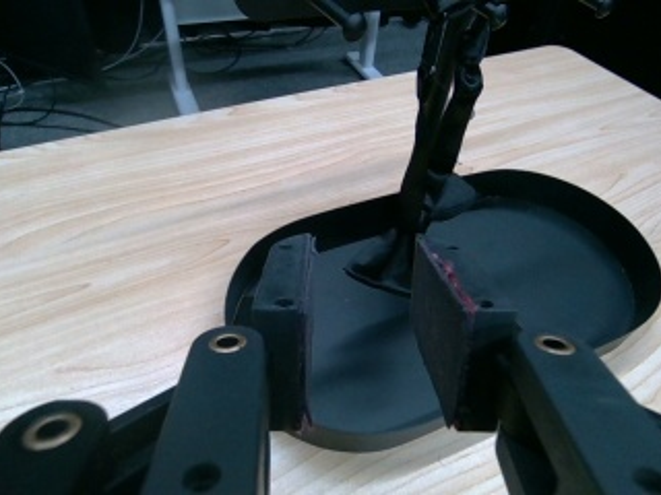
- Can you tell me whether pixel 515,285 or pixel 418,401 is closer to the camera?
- Pixel 418,401
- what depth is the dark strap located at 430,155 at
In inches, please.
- 9.5 inches
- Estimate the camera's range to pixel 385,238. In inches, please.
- 9.9 inches
